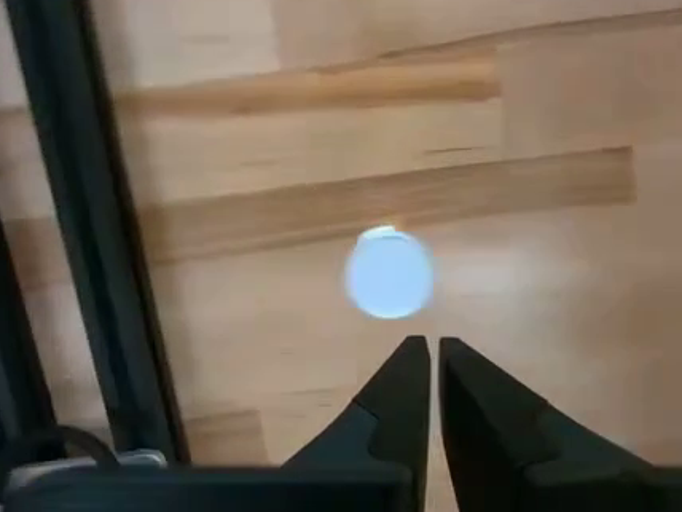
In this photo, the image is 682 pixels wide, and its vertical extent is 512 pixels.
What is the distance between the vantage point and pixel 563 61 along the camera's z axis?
0.635 ft

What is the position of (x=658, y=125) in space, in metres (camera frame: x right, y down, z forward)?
(0.126, -0.052, 0.195)

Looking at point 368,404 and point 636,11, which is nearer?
point 368,404

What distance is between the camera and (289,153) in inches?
8.10

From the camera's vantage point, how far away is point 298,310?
0.217 metres

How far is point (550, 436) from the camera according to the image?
0.062m

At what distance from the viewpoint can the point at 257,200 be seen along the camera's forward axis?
8.26 inches

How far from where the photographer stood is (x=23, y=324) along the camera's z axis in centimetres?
21.6

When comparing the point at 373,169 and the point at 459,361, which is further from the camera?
the point at 373,169

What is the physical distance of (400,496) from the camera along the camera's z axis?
0.035m

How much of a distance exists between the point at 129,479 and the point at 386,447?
0.107 feet

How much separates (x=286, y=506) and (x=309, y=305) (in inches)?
7.14

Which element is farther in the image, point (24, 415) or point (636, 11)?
point (24, 415)

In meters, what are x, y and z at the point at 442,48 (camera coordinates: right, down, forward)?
(0.039, -0.079, 0.195)

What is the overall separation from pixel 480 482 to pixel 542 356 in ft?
0.521

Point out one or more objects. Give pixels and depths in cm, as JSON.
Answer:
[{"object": "black frame rail", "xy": [62, 216], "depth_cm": 19.6}]

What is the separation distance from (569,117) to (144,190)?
0.170 metres

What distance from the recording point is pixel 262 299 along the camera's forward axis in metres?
0.217
